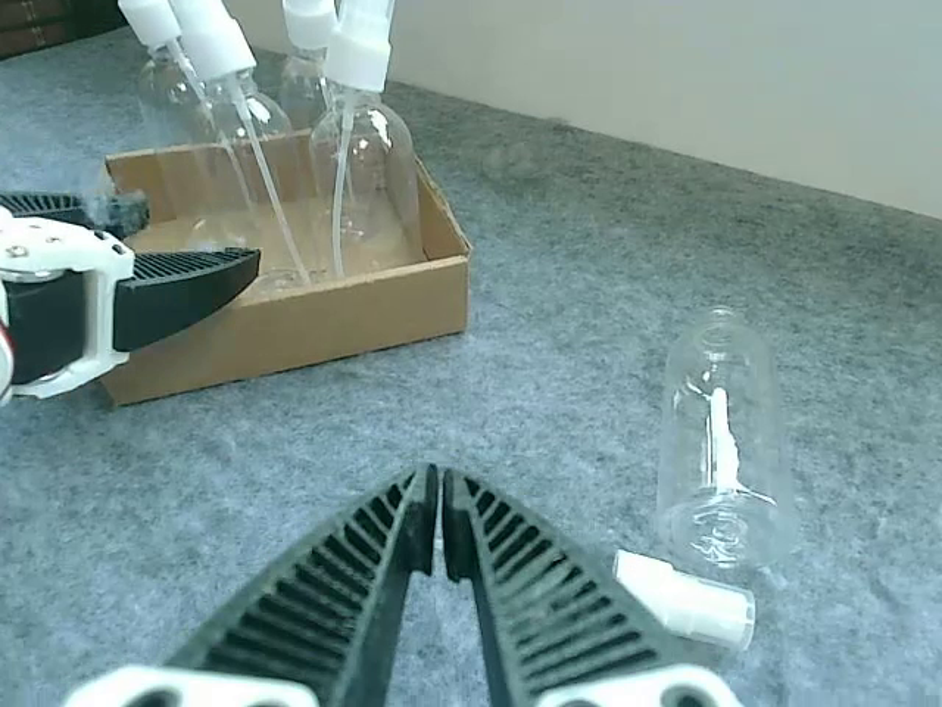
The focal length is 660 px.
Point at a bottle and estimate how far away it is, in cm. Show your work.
Pixel: (361, 143)
Edge pixels: (311, 143), (406, 129)
Size in pixels = sqrt((406 - 311)^2 + (143 - 129)^2) = 96 px
Physical size: about 3.8 cm
Depth = focal length * physical size / size in pixels = 660 * 3.8 / 96 = 26.1 cm
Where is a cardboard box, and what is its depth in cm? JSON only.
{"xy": [299, 327], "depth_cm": 26.8}
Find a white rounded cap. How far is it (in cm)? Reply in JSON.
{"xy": [701, 610], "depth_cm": 19.1}
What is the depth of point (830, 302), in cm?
31.8
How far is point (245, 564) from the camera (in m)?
0.217
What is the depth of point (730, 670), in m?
0.192
